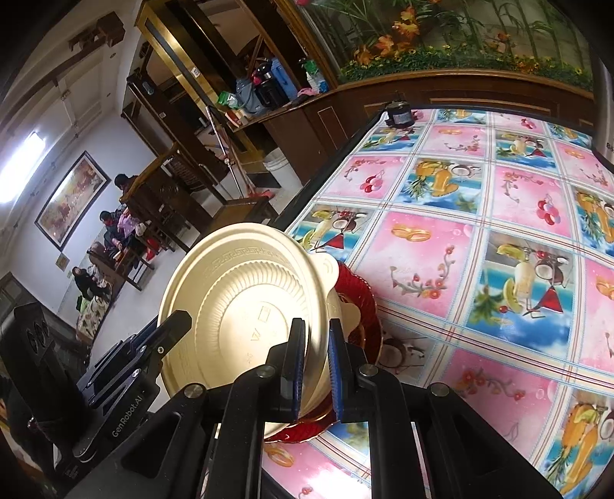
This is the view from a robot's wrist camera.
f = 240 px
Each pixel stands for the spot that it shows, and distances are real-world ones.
1. Tell me how far it is between point (279,270) and point (332,128).
Approx. 1478 millimetres
2. Find the distance between the red plates located at (357,291) and the camera.
Approx. 217 millimetres
3. How far is point (174,255) from where the picture was taken?
Approx. 2583 millimetres
4. What is the distance between the camera and point (332,273)?
Approx. 126 millimetres
